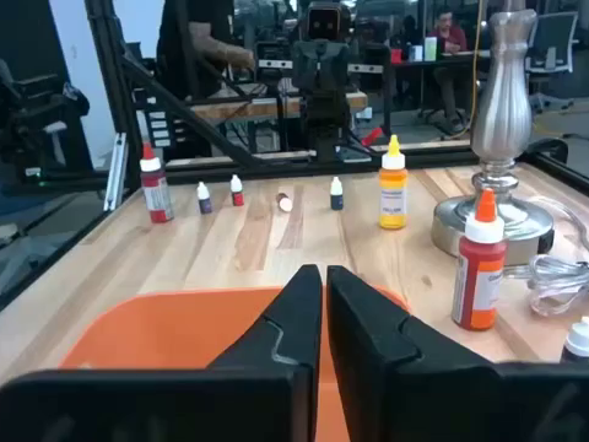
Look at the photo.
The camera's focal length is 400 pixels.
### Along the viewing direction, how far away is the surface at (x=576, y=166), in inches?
116.6 in or so.

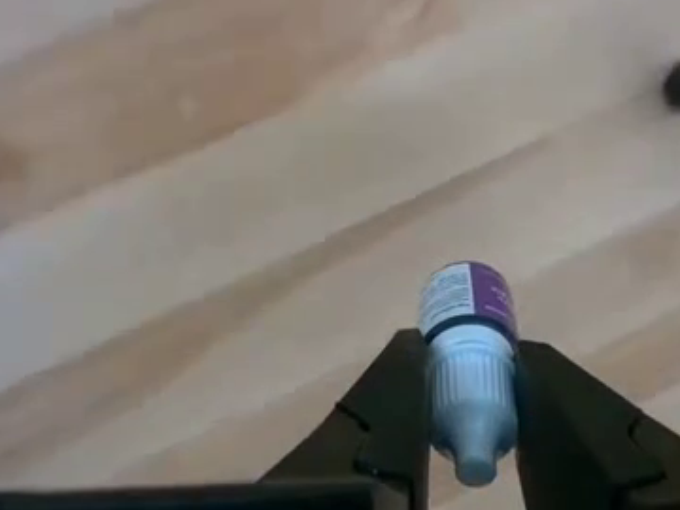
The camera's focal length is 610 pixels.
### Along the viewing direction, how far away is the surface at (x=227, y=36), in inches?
7.4 in or so.

